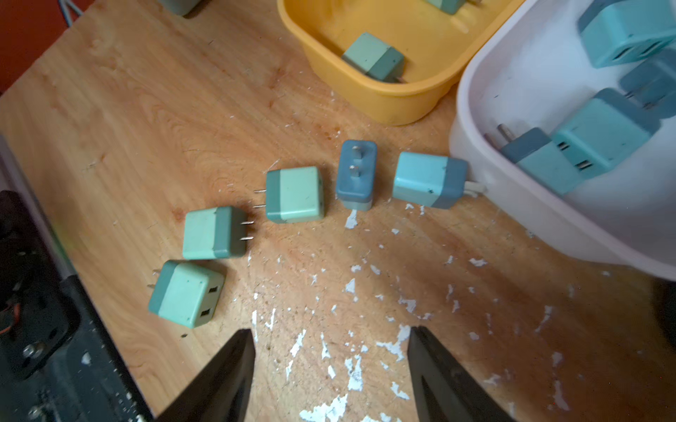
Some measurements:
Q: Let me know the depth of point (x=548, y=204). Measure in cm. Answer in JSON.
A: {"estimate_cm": 12.4}
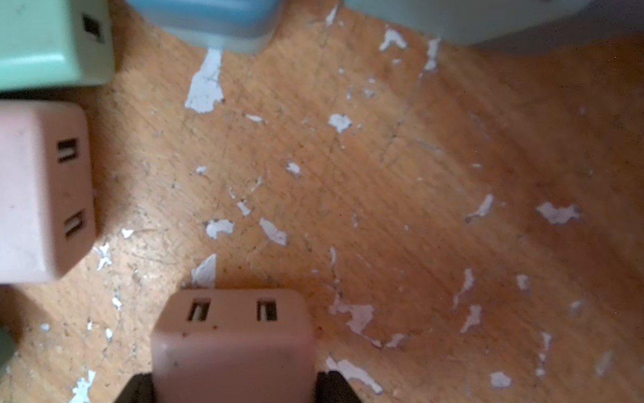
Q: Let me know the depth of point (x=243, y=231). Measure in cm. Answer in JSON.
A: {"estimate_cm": 10.3}
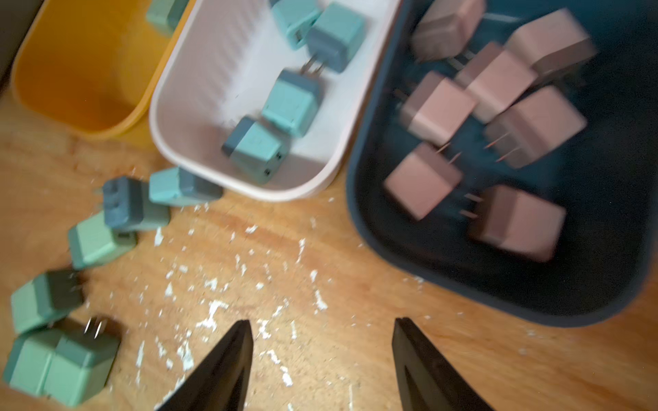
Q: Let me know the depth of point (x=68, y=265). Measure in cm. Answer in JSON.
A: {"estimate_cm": 24.9}
